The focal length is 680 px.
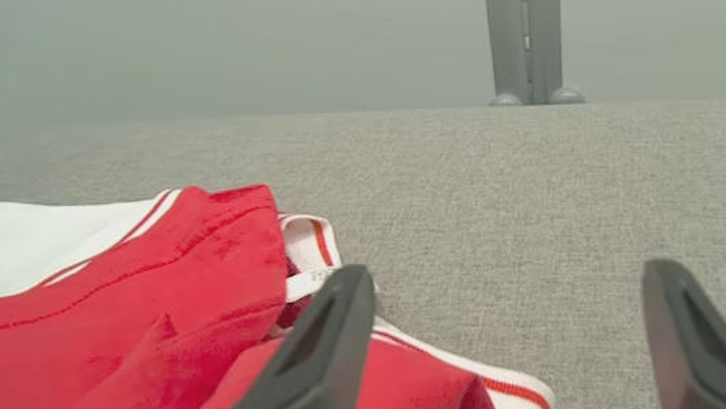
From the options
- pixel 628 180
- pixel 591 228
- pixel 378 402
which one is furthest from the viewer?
pixel 628 180

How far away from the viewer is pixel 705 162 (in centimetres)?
30.9

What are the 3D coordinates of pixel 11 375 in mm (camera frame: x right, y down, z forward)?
(-107, 53, 228)

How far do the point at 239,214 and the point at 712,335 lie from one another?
0.770 ft

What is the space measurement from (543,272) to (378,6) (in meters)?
0.509

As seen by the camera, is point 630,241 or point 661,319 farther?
point 630,241

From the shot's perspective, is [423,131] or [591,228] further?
[423,131]

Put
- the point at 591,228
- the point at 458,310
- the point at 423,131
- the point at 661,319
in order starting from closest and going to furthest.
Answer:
the point at 661,319
the point at 458,310
the point at 591,228
the point at 423,131

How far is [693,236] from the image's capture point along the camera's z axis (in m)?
0.259

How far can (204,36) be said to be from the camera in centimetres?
77.6

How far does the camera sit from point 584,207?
0.291 metres

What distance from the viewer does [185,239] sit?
30.2 cm

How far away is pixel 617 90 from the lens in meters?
0.699

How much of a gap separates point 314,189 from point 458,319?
131 mm

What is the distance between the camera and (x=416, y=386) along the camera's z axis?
0.484 ft

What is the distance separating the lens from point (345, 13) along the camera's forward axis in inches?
28.44

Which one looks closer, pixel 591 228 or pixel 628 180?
pixel 591 228

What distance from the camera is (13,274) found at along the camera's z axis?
1.083ft

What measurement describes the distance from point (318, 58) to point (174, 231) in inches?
18.81

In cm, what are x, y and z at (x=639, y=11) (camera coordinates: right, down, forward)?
(27.4, -19.3, 65.0)

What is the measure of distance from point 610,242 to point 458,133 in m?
0.141

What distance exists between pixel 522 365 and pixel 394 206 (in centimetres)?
12.0

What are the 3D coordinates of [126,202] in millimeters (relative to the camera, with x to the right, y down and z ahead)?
(-119, -1, 373)
